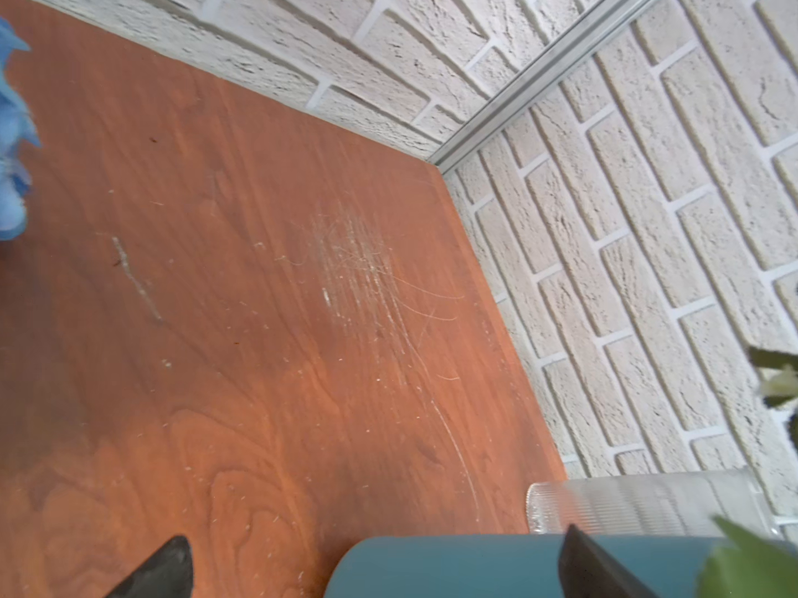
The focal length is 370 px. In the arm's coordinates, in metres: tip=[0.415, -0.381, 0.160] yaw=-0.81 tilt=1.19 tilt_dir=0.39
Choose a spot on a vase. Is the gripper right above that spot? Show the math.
Vase: pixel (443, 595)
Going straight down, the gripper lands at: (179, 578)
Offset right in the image ≈ 0.090 m
Offset up in the image ≈ -0.008 m
Image right, in the arm's axes = (cos(yaw), sin(yaw)) = (cos(-0.81), sin(-0.81)) = (0.689, -0.724)
Image up, in the arm's axes = (-sin(yaw), cos(yaw)) = (0.724, 0.689)
Move = offset right * image right + offset up * image up = 0.090 * (0.689, -0.724) + (-0.008) * (0.724, 0.689) = (0.056, -0.071) m
New position = tip + move = (0.415, -0.381) + (0.056, -0.071) = (0.471, -0.452) m
Length of the move = sqrt(0.056^2 + (-0.071)^2) = 0.090 m
Lined up (within 0.02 m)? 0.090 >= 0.02, so no
